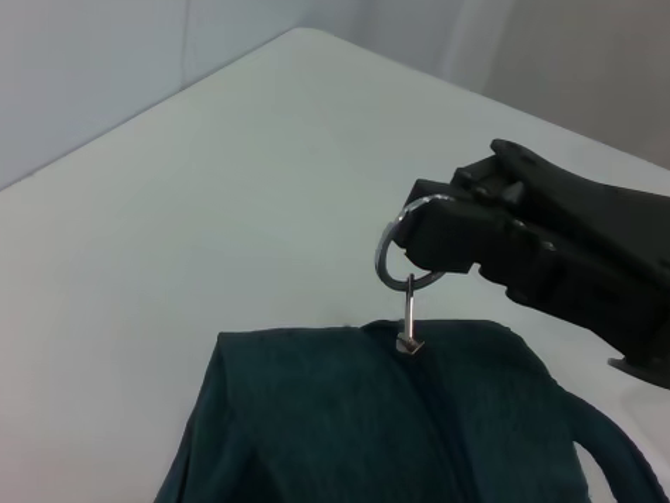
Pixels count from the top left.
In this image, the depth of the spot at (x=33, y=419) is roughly 42.5 centimeters.
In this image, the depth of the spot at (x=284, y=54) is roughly 76.7 centimeters.
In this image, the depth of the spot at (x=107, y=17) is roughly 55.1 centimeters.
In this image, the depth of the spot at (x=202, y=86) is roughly 69.4 centimeters.
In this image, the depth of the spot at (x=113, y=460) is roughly 41.8 centimeters.
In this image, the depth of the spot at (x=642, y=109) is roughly 144.5 centimeters.
